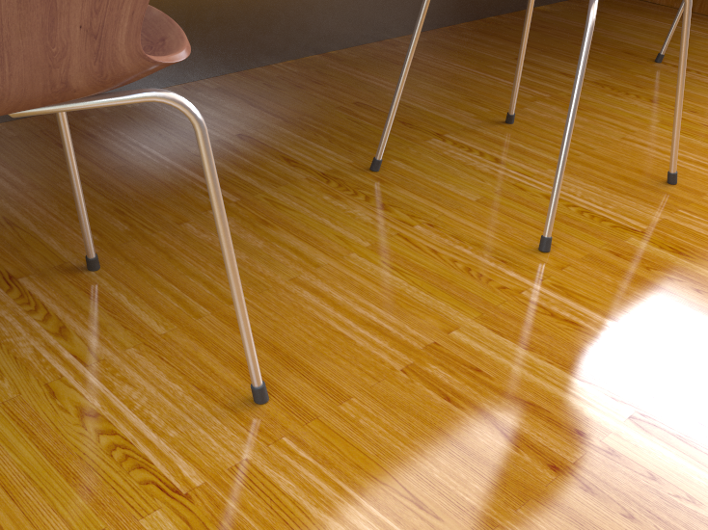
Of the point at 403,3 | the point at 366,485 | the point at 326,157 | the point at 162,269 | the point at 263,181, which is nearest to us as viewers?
the point at 366,485

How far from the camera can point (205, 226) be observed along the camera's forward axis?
51.1 inches

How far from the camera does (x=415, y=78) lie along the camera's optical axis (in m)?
2.00

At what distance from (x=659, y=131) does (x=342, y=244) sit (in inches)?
34.5

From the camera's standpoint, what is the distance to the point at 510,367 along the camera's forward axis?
41.5 inches

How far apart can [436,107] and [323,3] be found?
44cm

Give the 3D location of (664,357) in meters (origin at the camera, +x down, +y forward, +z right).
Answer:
(0.12, 1.10, 0.39)

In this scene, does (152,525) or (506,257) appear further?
(506,257)

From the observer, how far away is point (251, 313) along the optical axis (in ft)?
3.64

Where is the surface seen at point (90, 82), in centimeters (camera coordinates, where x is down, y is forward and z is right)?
(-15, 69, -22)

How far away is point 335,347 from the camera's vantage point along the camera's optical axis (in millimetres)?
1060

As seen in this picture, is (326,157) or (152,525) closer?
(152,525)

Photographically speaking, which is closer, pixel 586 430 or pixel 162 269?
pixel 586 430

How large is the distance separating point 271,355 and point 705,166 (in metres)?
1.04

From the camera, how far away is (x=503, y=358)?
1.07 meters

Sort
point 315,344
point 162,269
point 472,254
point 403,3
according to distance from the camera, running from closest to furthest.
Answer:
point 315,344 → point 162,269 → point 472,254 → point 403,3

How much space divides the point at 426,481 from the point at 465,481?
0.13ft

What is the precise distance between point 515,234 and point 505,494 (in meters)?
0.57

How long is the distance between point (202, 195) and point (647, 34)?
1.67 m

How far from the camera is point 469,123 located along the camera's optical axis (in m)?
1.77

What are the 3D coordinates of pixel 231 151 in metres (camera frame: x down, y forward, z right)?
(-0.21, 1.55, -0.22)

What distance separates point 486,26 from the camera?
2460 mm

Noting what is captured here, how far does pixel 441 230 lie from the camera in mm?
1349
